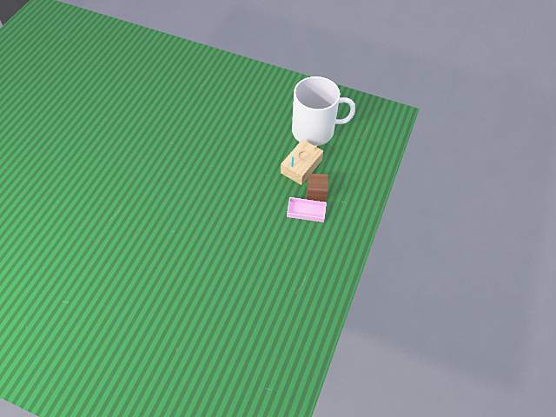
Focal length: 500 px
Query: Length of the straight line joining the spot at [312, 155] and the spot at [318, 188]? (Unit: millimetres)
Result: 83
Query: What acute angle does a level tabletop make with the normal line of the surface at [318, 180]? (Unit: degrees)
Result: 90
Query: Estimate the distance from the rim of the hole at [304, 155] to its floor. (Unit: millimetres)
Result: 4
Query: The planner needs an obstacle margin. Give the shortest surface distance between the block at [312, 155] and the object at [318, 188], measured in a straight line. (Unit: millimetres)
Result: 8
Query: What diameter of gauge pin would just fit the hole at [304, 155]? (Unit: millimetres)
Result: 25
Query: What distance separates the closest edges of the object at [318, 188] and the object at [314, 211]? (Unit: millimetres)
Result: 6
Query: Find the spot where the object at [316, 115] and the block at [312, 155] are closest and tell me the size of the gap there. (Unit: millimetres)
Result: 13
